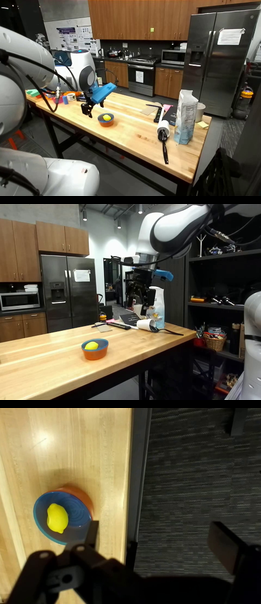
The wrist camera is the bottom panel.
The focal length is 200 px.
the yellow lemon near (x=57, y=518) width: 4.0 centimeters
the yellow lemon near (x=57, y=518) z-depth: 37.6 centimeters
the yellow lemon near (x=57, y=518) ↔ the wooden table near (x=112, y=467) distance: 13.9 centimeters
